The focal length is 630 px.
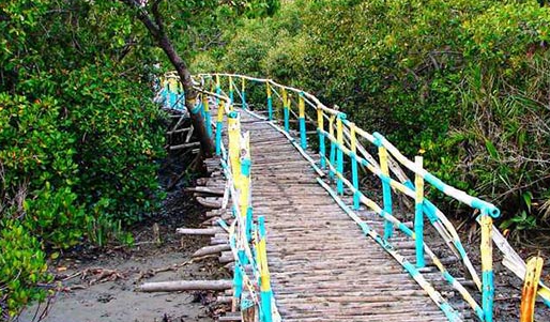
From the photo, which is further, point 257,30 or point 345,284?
point 257,30

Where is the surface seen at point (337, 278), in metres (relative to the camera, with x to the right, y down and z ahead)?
(0.58, 1.08, 5.77)

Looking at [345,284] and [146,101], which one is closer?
[345,284]

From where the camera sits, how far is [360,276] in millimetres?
5767

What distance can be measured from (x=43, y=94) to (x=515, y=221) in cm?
719

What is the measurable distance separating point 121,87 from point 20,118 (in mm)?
1965

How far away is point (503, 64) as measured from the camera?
906 centimetres

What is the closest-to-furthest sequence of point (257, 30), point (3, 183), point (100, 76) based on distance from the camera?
point (3, 183) → point (100, 76) → point (257, 30)

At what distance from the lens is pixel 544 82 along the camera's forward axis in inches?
334

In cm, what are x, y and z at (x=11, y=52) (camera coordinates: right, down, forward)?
(-355, -146, 872)

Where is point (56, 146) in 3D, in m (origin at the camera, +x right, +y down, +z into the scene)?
(-3.13, -0.22, 9.29)

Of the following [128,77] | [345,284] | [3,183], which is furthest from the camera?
[128,77]

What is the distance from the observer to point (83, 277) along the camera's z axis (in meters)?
9.43

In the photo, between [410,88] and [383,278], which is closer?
[383,278]

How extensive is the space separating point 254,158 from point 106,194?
258 cm

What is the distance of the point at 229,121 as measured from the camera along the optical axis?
25.1 feet

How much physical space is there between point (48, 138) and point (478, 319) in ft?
21.5

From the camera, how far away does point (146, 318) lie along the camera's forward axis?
25.8 ft

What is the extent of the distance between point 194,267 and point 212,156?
3.52 metres

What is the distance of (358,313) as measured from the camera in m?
5.06

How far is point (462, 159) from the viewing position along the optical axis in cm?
937

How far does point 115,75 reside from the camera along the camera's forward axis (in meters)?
10.5

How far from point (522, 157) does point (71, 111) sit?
6696 millimetres
